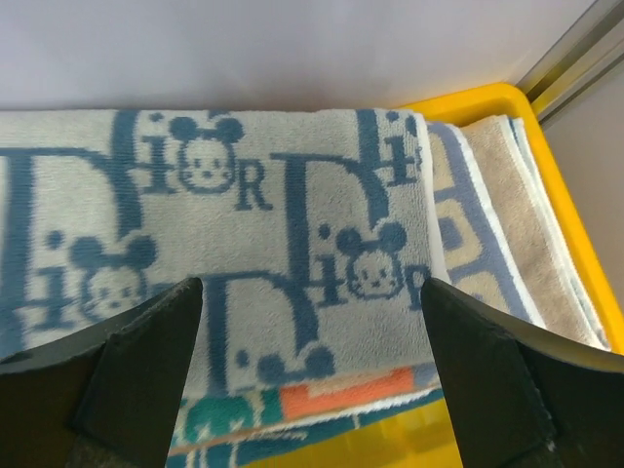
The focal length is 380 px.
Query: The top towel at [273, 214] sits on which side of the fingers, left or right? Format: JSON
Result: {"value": "left"}
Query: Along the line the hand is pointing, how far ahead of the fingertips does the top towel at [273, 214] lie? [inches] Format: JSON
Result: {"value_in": 1.9}
